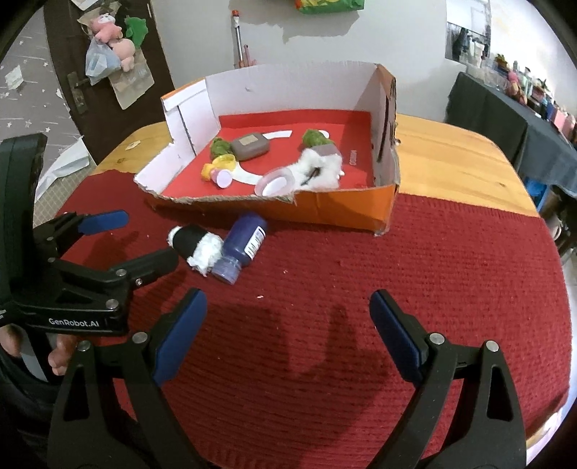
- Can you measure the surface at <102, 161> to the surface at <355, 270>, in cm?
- 69.4 centimeters
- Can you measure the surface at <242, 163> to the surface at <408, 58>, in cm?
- 117.6 centimeters
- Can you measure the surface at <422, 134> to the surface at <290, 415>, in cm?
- 40.3 centimeters
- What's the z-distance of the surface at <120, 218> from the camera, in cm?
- 17.8 centimeters
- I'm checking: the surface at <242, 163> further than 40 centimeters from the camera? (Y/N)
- N
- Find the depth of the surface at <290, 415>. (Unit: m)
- 0.104 meters
